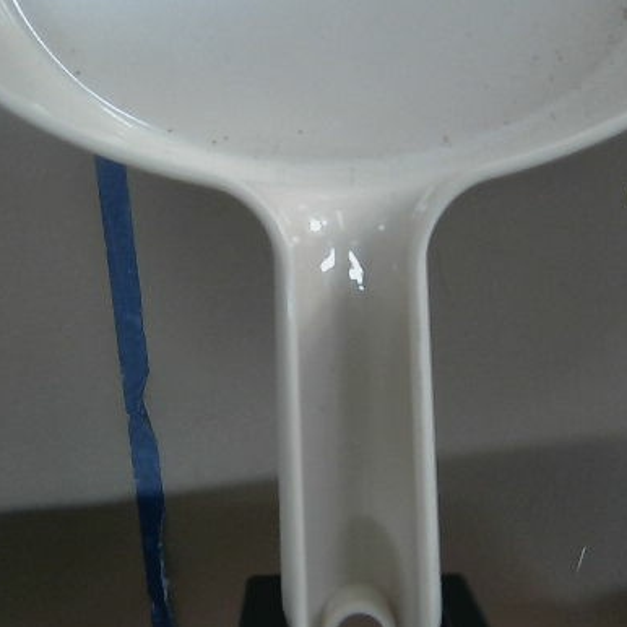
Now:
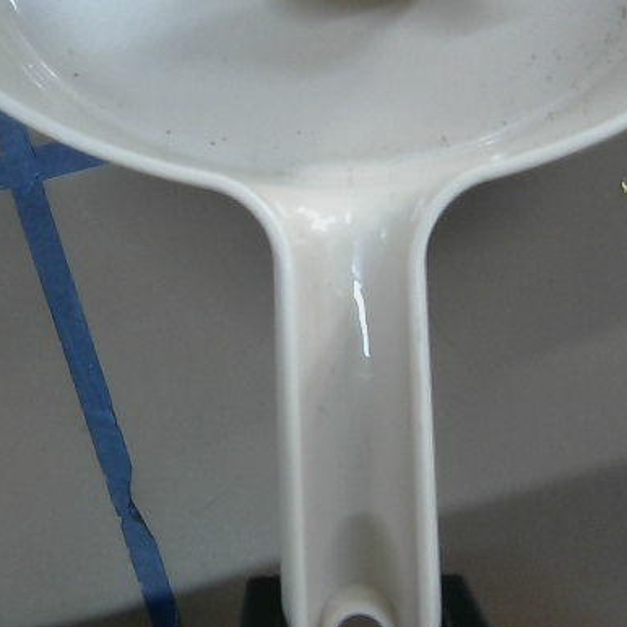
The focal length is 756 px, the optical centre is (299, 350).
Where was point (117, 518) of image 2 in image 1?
[126, 416]
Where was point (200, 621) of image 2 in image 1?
[184, 523]
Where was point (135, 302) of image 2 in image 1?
[181, 221]
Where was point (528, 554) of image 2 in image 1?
[488, 508]
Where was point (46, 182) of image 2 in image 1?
hidden
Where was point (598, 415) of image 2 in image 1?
[571, 394]
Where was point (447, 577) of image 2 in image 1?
on the gripper
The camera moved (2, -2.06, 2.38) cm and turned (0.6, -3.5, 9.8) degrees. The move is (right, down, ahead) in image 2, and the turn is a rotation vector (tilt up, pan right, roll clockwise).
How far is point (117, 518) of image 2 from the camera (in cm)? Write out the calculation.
Same point in image 1: (126, 416)
Lens distortion: small
With the camera's turn undone = (126, 416) rotated by (-0.6, 3.5, -9.8) degrees = (188, 447)
Shift in x = 188 - 117 = 71 px
Pixels from centre = 188 - 299 = -111 px
Depth = (focal length * move right - pixels from centre * move ahead) / shift = (756 * 2 - (-111) * 2.38) / 71 = (1512 - (-264.18)) / 71 = 1776.18 / 71 = 25.0 cm
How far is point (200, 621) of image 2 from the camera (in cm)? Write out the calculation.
Same point in image 1: (184, 523)
Lens distortion: small
With the camera's turn undone = (184, 523) rotated by (-0.6, 3.5, -9.8) degrees = (262, 543)
Shift in y = 543 - 621 = -78 px
Pixels from centre = 543 - 350 = 193 px
Depth = (focal length * move down - pixels from centre * move ahead) / shift = (756 * (-2.06) - 193 * 2.38) / (-78) = (-1557.36 - 459.34) / (-78) = -2016.7 / (-78) = 25.9 cm
